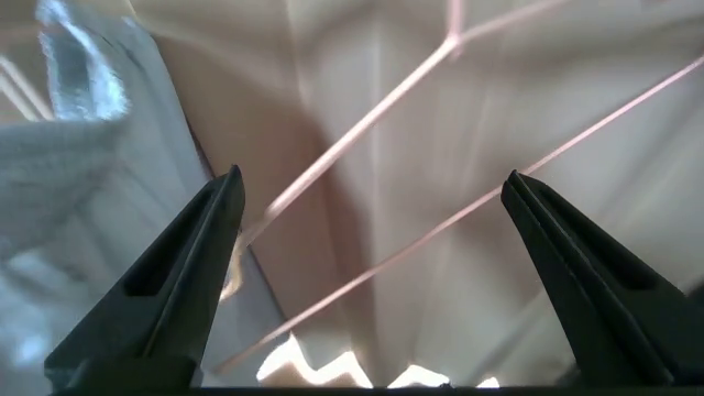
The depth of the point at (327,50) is 340 mm.
